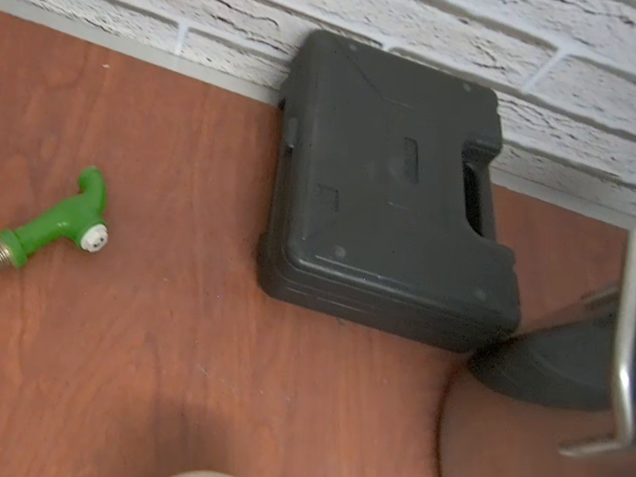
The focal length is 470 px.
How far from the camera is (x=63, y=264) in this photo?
318 mm

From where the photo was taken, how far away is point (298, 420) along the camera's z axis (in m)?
0.351

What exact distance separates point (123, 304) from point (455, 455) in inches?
10.15

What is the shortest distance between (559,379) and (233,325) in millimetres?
204

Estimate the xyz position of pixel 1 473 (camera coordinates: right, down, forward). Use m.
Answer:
(-0.192, 0.136, 0.244)

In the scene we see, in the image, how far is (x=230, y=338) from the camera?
0.355m

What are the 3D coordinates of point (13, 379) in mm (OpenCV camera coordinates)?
(-199, 88, 269)

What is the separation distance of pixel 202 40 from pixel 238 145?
112 mm

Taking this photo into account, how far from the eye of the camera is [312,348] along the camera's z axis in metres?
0.382

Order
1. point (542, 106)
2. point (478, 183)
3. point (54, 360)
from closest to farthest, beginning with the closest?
point (54, 360) < point (478, 183) < point (542, 106)

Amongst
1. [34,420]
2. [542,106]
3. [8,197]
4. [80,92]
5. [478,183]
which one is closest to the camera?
[34,420]

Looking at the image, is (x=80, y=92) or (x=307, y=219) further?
(x=80, y=92)

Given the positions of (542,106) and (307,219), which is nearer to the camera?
(307,219)

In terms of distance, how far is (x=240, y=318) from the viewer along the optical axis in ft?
1.199

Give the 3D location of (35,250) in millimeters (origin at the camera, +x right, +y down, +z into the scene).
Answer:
(-199, 7, 301)

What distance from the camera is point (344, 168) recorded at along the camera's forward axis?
39.2 cm

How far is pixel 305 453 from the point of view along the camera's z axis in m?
0.343

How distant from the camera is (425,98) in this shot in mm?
466

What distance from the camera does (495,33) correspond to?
47.3 cm

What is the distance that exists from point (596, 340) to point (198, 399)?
0.786 feet

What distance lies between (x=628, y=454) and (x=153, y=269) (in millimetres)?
288

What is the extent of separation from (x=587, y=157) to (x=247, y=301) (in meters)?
0.391

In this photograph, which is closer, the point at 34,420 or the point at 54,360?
the point at 34,420
